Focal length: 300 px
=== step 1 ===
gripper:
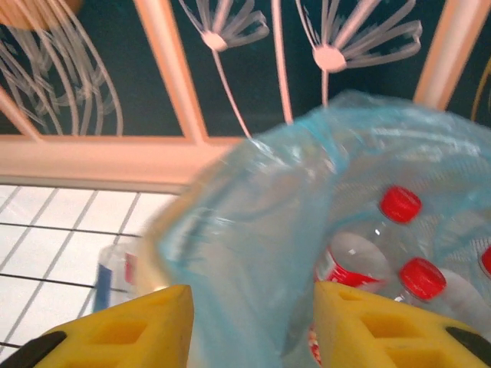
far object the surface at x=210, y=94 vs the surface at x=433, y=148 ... surface at x=210, y=94
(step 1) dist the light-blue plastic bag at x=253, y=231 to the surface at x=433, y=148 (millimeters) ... 150
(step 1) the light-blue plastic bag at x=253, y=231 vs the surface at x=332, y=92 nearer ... light-blue plastic bag at x=253, y=231
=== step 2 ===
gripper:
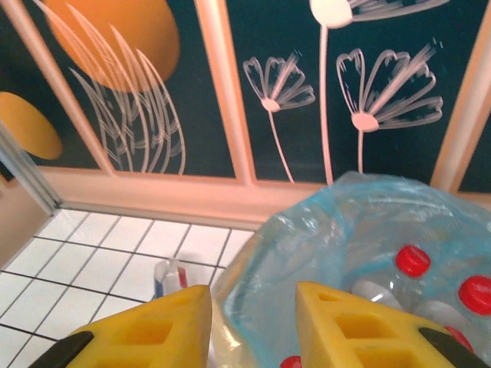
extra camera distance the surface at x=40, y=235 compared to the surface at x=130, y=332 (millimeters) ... 692
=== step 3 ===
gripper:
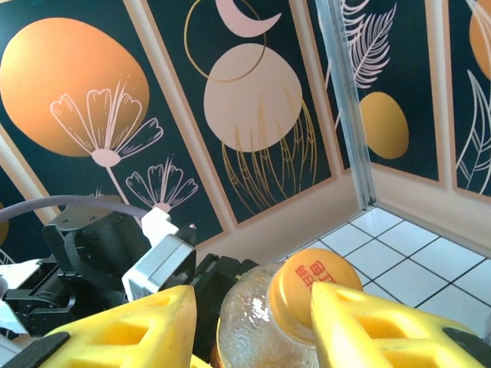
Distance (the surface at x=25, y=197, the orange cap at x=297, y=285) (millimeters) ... 702
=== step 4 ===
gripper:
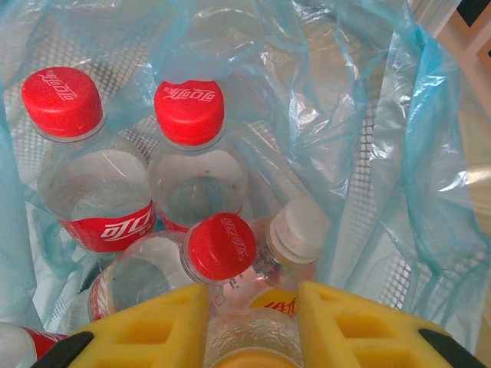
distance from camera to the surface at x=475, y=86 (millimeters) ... 355
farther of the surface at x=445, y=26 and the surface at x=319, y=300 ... surface at x=445, y=26
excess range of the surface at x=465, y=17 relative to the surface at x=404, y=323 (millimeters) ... 294
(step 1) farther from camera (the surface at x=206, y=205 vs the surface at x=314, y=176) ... surface at x=314, y=176
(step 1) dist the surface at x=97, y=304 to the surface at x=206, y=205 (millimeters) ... 380
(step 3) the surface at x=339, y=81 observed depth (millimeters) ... 781
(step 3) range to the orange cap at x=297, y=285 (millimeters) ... 101
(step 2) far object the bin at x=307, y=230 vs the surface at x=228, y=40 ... surface at x=228, y=40
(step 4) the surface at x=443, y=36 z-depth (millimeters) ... 390
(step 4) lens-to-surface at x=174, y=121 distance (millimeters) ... 125
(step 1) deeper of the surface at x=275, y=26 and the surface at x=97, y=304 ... surface at x=97, y=304
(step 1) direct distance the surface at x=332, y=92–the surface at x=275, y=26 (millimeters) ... 118
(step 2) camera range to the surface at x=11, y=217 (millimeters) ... 777
